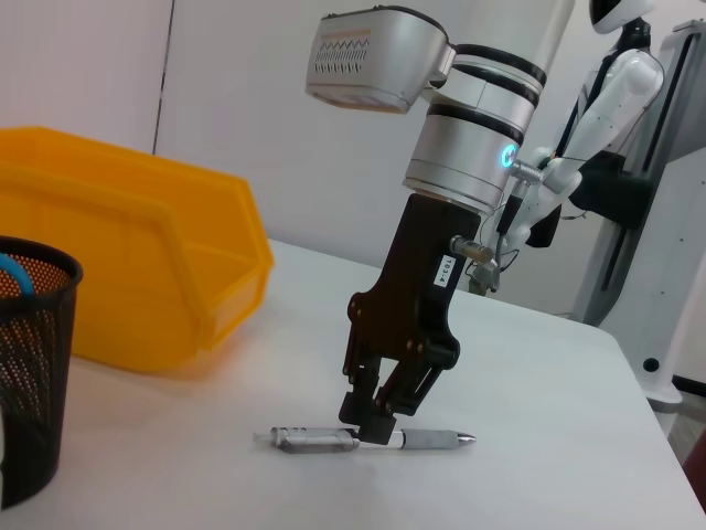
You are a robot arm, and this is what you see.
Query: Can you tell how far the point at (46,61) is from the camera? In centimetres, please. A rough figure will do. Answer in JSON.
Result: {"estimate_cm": 62}
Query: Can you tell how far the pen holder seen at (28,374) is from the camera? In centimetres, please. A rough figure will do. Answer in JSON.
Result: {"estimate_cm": 30}
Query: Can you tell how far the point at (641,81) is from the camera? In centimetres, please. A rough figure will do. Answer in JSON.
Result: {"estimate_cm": 168}
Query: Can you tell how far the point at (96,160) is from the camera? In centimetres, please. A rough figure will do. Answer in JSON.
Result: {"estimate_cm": 52}
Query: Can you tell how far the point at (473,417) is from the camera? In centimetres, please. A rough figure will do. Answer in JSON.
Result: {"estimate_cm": 49}
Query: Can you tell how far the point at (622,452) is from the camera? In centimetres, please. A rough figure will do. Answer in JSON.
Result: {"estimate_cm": 49}
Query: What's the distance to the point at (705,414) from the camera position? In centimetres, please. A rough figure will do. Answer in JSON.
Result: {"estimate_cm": 255}
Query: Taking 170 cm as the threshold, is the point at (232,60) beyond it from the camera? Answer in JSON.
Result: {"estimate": false}
